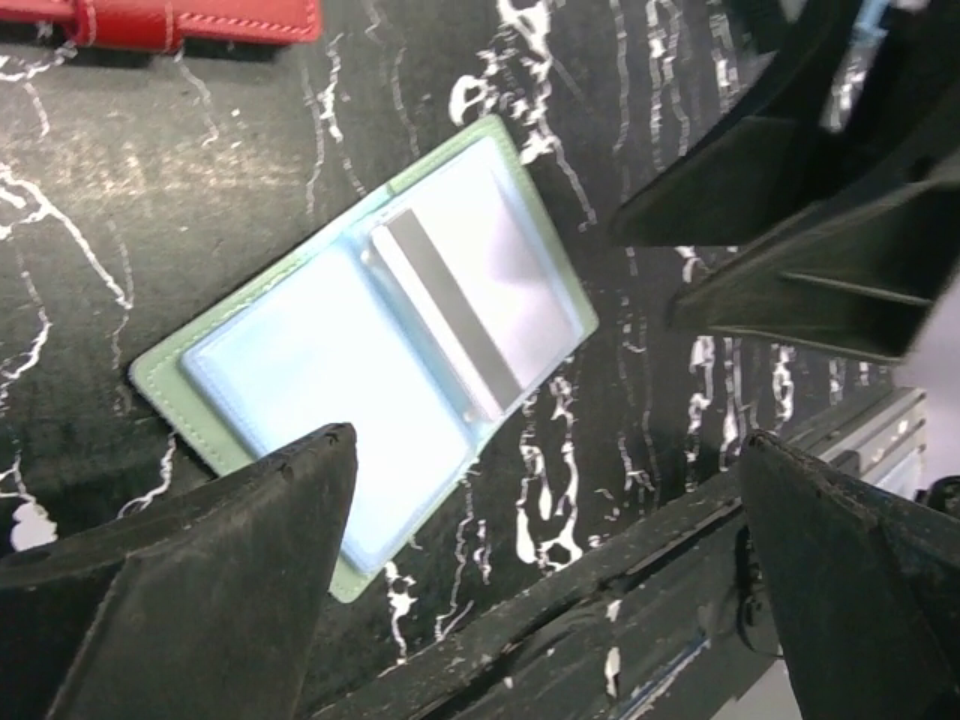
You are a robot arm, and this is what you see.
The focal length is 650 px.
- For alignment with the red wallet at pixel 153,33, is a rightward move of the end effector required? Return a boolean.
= False
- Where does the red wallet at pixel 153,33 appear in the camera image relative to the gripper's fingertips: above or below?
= Above
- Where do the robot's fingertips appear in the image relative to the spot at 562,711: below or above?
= Above
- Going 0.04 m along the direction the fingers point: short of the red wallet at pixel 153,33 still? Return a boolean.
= True
